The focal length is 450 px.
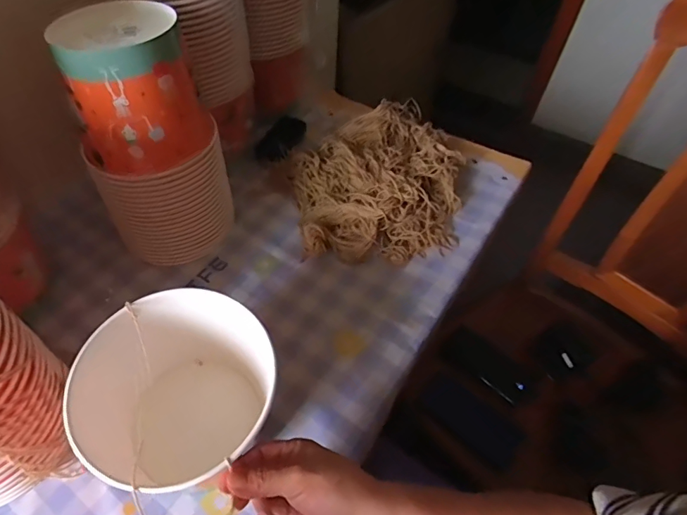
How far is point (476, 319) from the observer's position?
1.115 m

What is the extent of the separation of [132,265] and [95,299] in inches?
2.67

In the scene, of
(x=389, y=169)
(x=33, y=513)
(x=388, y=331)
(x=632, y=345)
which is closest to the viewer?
(x=33, y=513)

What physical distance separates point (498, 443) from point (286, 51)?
73.8cm

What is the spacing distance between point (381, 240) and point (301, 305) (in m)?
0.149

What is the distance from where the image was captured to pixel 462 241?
0.656 metres

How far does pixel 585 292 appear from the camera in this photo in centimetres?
95.6

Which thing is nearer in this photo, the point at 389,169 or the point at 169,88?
the point at 169,88

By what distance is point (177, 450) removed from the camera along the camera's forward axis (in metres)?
0.439

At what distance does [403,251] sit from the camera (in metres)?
0.624

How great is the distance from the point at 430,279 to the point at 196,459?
354 millimetres

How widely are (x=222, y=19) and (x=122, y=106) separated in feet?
0.651

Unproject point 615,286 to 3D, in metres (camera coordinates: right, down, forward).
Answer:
(0.521, 0.056, 0.912)

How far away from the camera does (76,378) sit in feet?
1.113

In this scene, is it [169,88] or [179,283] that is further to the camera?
[179,283]

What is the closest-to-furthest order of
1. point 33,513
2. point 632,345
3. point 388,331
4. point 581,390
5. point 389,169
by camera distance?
point 33,513, point 388,331, point 389,169, point 581,390, point 632,345

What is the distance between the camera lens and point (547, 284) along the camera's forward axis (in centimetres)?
99.3

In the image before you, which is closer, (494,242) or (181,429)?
(181,429)

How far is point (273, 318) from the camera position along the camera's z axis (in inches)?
21.79

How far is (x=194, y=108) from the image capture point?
49.6 centimetres

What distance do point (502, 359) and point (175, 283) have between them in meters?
0.577

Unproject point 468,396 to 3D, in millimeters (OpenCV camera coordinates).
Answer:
(216, 244, 805)

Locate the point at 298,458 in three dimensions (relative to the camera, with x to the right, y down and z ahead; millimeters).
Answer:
(-37, 159, 352)
